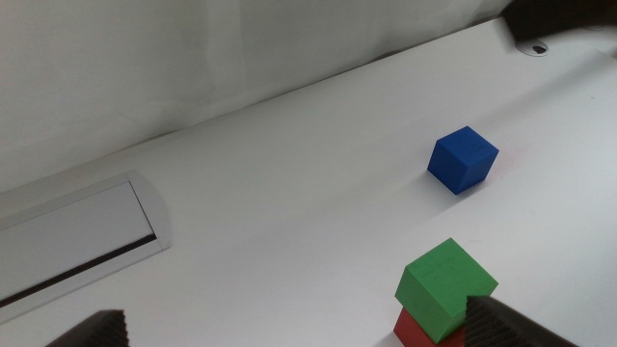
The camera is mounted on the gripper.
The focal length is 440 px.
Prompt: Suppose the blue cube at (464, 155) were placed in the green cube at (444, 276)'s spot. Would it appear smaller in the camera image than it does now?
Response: No.

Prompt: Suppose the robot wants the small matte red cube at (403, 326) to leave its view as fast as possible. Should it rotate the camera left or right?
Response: Left.

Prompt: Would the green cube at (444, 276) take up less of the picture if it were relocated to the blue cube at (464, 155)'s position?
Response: Yes.

